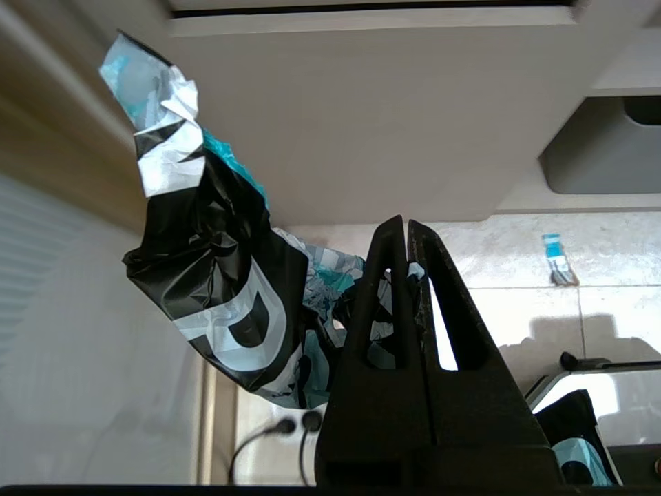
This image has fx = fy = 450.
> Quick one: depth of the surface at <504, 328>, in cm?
Its depth is about 81.6 centimetres.
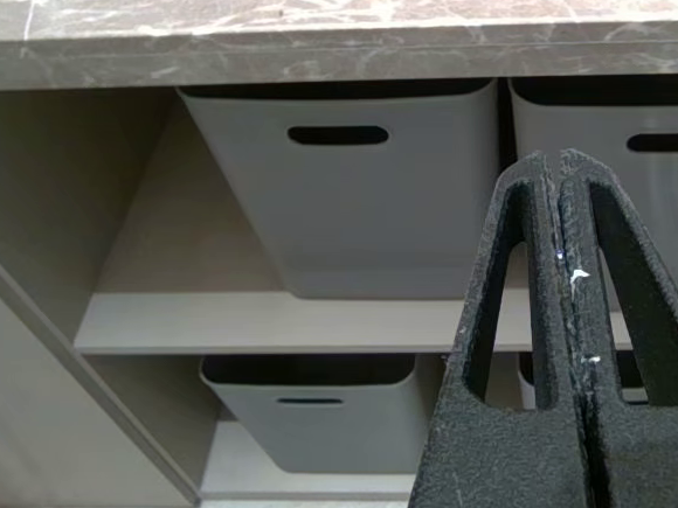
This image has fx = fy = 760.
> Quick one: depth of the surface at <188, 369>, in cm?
Its depth is about 112.5 centimetres.
